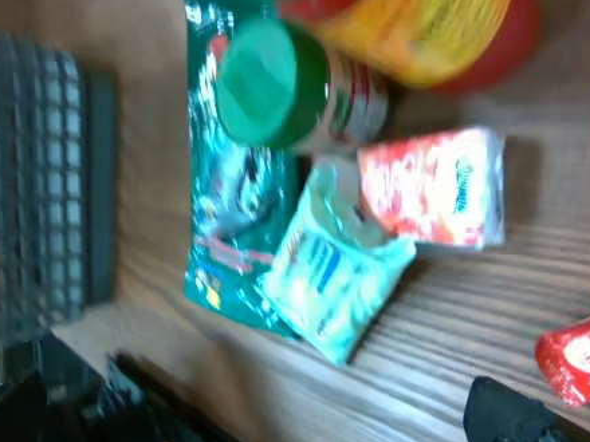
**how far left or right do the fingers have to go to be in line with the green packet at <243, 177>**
1.2 centimetres to the left

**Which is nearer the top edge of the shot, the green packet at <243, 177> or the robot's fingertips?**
the green packet at <243, 177>

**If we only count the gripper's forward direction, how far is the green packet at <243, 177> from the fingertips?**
about 25.8 centimetres

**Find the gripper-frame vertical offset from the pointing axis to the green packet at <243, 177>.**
2.8 centimetres down

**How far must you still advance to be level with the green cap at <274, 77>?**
about 15.5 centimetres

